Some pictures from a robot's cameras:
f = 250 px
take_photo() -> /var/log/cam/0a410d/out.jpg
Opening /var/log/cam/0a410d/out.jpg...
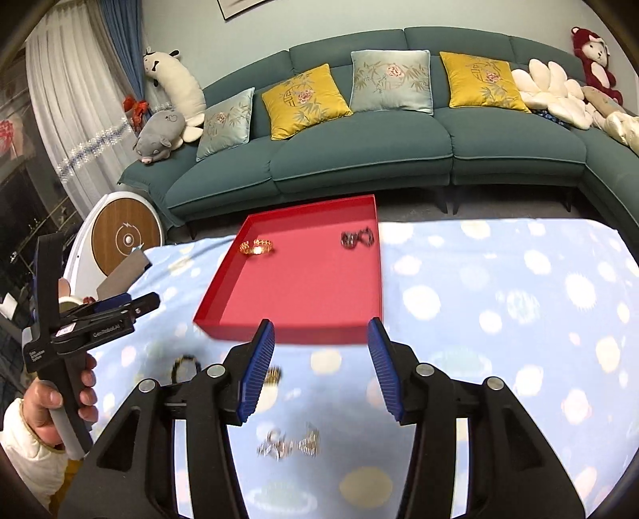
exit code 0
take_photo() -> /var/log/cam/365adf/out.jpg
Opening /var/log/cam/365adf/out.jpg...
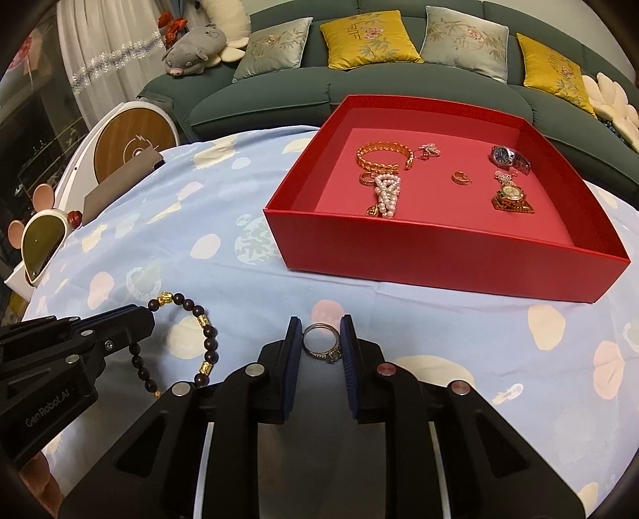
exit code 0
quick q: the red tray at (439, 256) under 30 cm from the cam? Yes
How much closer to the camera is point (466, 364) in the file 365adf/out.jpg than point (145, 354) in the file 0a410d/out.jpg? 22.7 cm
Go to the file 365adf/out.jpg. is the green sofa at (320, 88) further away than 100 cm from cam No
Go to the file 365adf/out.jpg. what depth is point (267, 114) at Approx. 79.4 cm
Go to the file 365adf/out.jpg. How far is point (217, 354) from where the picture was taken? Approx. 12.7 cm
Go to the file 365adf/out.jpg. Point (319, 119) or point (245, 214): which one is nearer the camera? Point (245, 214)
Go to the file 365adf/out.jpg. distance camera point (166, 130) Approx. 87.7 cm
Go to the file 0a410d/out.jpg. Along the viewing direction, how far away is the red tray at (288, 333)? Approx. 26.2 cm
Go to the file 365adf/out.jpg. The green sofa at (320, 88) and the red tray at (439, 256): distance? Approx. 83.3 cm
